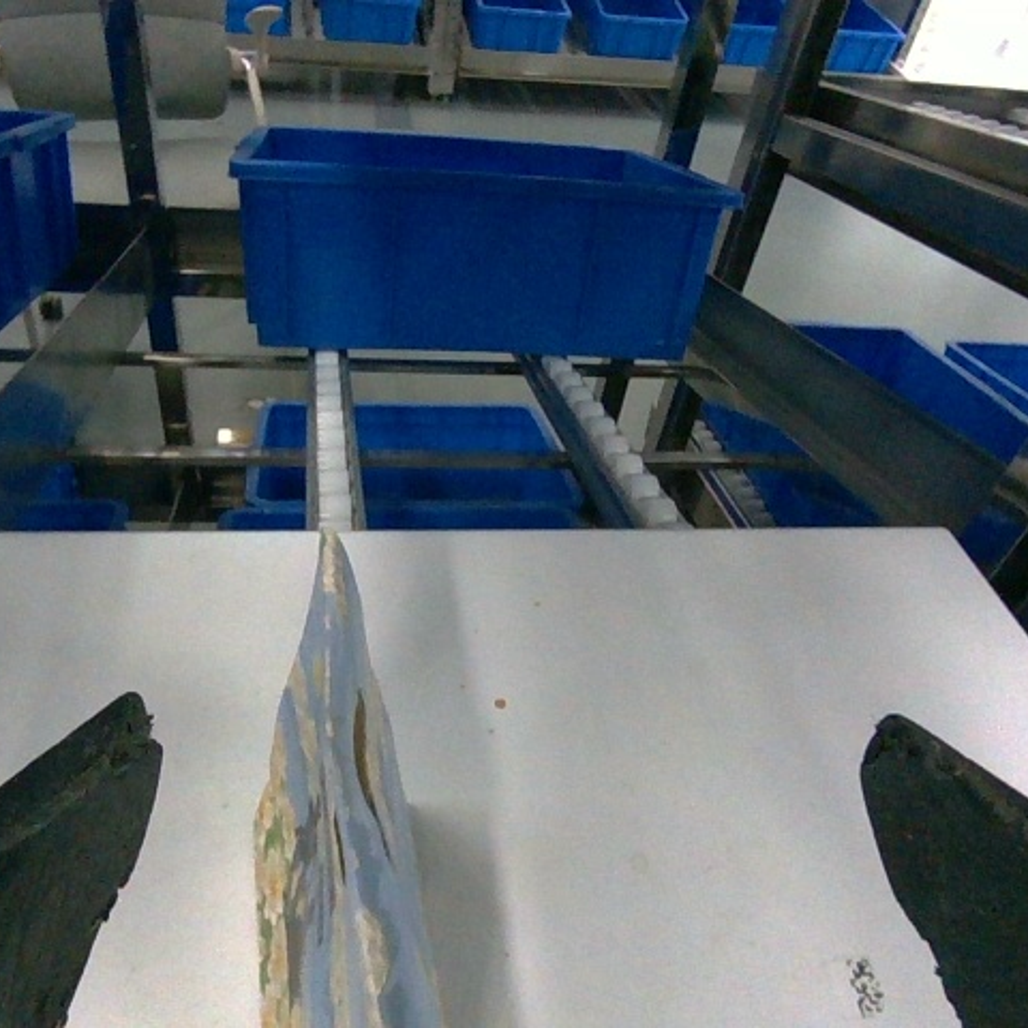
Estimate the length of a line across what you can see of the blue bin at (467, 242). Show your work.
True size ≈ 44.6 cm
Edge pixels: (243, 236), (709, 249)
Apparent size = √((709 − 243)² + (249 − 236)²) = 466 px
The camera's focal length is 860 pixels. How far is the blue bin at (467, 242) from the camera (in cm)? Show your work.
Distance from the camera = focal length × true size ÷ apparent size = 860 × 44.6 ÷ 466 = 82.3 cm
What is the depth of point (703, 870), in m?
0.327
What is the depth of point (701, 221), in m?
0.817
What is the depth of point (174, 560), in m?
0.424
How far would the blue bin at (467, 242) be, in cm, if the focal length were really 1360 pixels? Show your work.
Distance from the camera = focal length × true size ÷ apparent size = 1360 × 44.6 ÷ 466 = 130.2 cm
